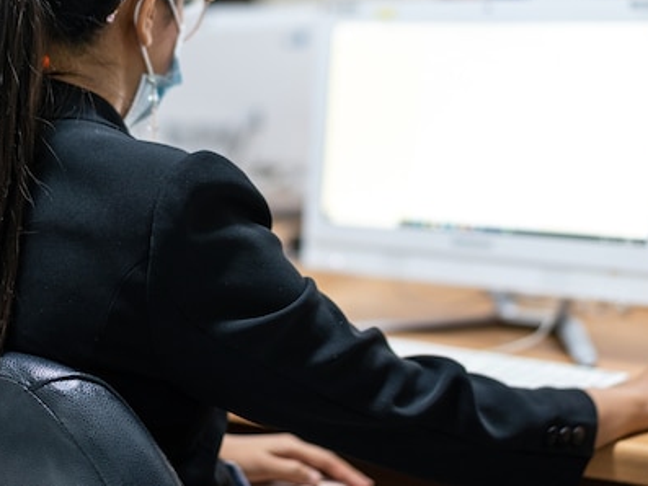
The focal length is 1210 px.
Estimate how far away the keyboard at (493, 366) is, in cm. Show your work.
Opposite edges: (389, 345), (623, 381)
True span ≈ 27.6 cm
Apparent span = √((623 - 389)² + (381 - 345)²) = 237 px
Depth = focal length · true span / apparent span = 1210 · 27.6 / 237 = 140.9 cm
